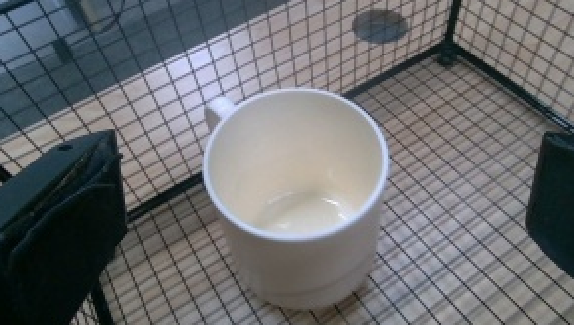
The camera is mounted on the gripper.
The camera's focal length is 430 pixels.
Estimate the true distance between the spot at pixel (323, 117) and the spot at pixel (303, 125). approx. 13 mm
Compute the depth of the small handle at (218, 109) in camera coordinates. approx. 233 mm
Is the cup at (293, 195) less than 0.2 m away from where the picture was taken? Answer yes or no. no
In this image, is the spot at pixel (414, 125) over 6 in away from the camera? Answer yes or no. yes
